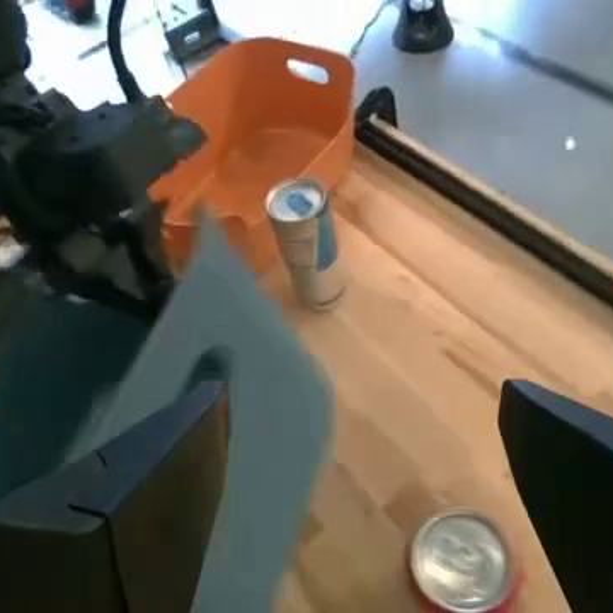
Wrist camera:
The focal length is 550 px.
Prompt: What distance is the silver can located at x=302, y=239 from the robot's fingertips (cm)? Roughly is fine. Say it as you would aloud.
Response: thirty-seven centimetres

